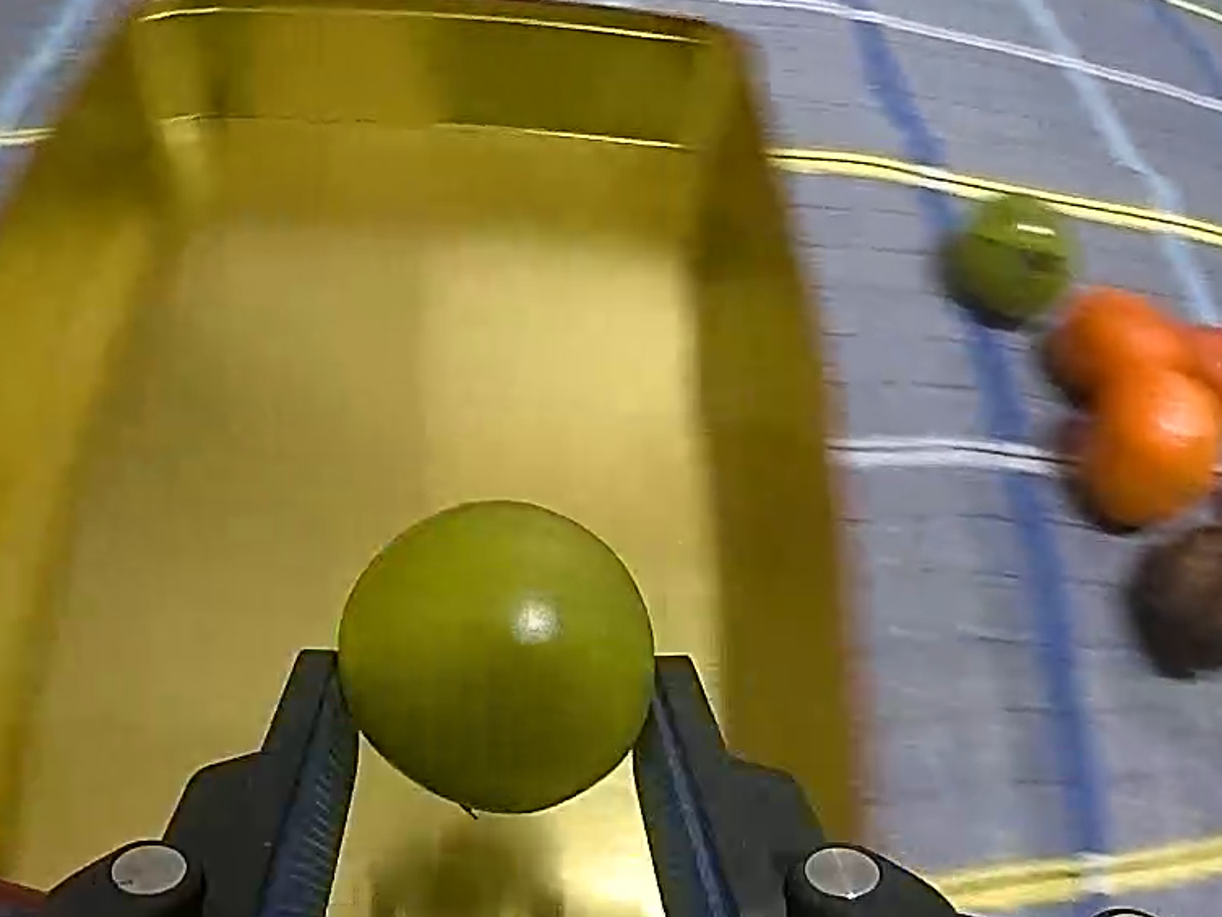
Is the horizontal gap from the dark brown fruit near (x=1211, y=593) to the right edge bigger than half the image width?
no

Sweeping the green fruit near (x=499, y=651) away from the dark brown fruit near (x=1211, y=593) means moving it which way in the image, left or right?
left

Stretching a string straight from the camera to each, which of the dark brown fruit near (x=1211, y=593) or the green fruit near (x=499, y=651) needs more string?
the dark brown fruit

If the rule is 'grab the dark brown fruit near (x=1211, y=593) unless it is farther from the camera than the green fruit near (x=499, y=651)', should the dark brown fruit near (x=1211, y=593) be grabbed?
no

